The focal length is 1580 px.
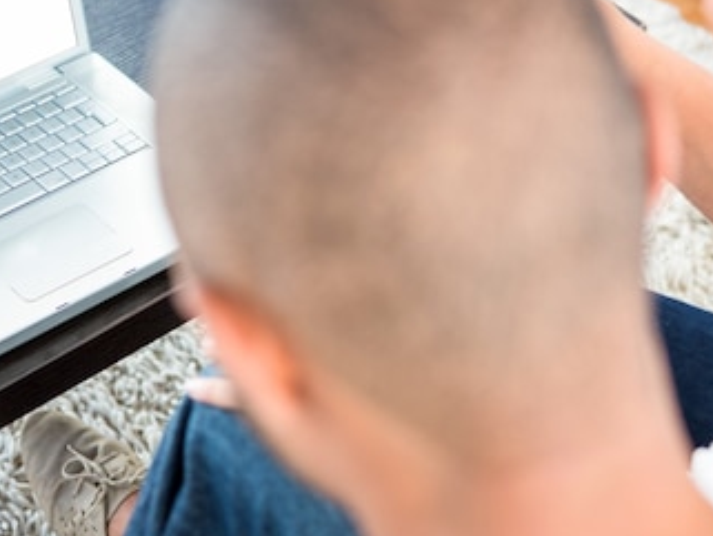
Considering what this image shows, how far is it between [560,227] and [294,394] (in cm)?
13

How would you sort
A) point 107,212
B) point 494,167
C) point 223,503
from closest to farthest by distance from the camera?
point 494,167 → point 223,503 → point 107,212

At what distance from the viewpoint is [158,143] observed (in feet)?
2.18

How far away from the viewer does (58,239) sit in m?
1.30

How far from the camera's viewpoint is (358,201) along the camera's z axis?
1.96ft

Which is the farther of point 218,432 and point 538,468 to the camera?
point 218,432

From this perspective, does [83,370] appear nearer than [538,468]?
No

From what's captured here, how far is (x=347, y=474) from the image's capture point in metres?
0.68

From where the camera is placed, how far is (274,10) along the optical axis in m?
0.62

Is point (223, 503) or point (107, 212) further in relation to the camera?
point (107, 212)

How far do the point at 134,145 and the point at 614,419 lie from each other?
82 cm

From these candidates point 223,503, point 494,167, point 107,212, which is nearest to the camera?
point 494,167

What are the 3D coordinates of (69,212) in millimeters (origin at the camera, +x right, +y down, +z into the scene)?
(-243, -47, 1334)

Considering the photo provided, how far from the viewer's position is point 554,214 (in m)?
0.62

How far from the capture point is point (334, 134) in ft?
1.96

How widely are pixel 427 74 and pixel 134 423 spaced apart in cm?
127

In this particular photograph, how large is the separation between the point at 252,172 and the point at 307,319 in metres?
0.06

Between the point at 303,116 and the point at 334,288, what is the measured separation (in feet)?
0.22

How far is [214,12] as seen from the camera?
633mm

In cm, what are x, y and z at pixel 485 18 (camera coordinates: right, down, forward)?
(5, -10, 62)

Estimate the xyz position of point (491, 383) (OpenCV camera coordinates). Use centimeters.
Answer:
(5, 5, 62)

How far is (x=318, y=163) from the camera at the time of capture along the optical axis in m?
0.60

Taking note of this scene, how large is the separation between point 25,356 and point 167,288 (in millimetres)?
135
